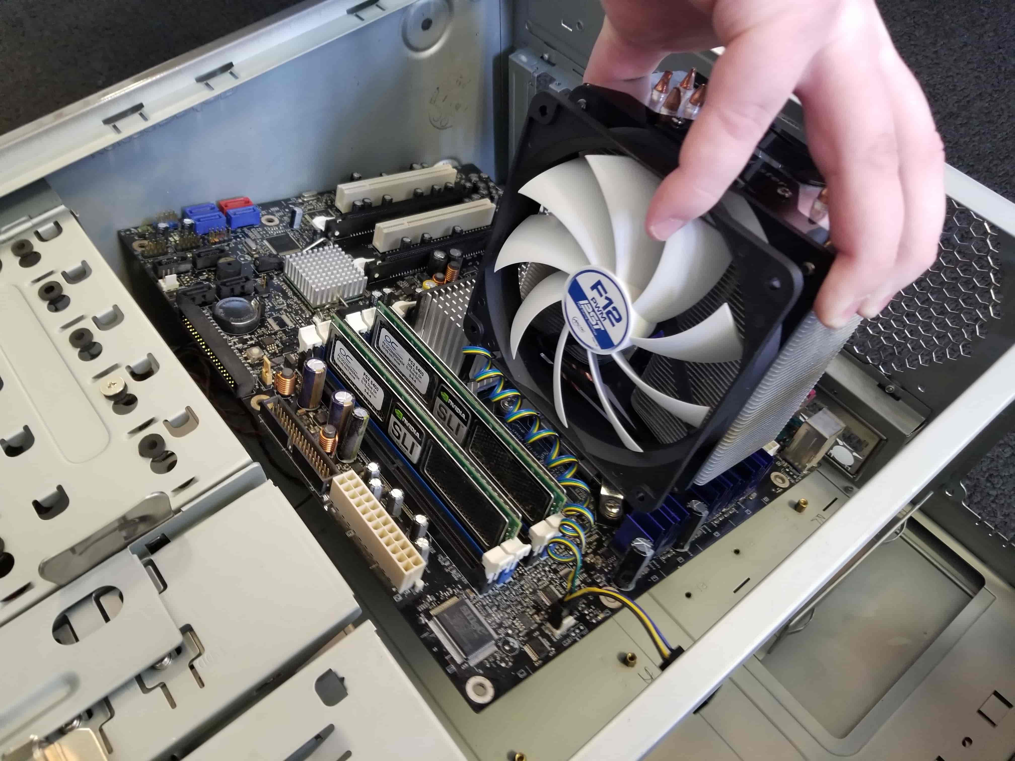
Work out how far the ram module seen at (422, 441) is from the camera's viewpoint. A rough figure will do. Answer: about 18 inches
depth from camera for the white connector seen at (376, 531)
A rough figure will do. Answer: about 18 inches
